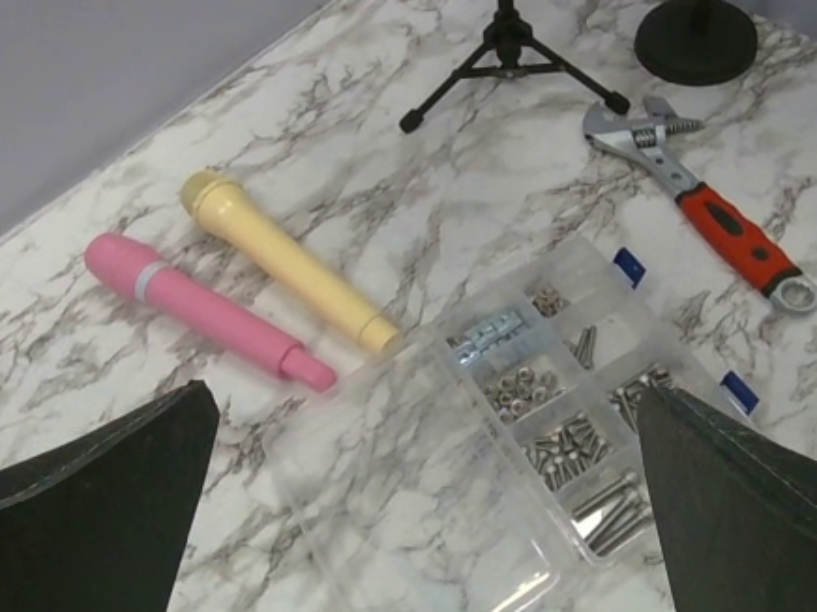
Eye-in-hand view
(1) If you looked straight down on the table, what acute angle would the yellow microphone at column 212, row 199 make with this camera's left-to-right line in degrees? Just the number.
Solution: 46
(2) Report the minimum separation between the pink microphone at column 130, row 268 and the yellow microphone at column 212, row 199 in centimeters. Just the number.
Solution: 2.7
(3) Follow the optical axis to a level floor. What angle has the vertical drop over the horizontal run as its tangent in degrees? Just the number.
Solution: 57
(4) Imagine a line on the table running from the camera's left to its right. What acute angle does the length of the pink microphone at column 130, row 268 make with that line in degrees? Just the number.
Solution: 31
